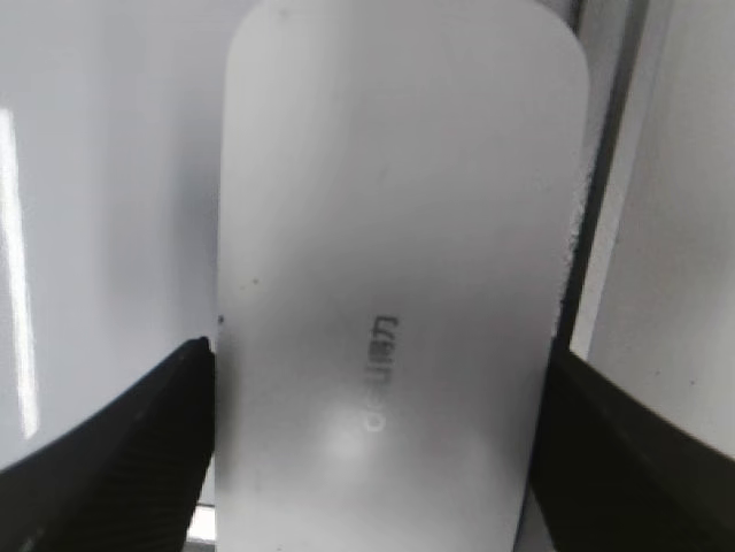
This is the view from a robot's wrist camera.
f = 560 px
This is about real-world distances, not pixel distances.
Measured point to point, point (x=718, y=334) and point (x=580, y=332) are 3.8 centimeters apart.
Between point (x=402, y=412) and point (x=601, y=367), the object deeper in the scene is point (x=601, y=367).
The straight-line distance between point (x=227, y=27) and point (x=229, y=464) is 9.1 centimeters.
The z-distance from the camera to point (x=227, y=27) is 12.3 centimeters.
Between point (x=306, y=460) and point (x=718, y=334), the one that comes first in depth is point (x=306, y=460).
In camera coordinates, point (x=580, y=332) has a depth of 13.6 centimeters.
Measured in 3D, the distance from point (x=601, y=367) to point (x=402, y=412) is 6.9 centimeters.
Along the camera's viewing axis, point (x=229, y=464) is 10.9 centimeters out.
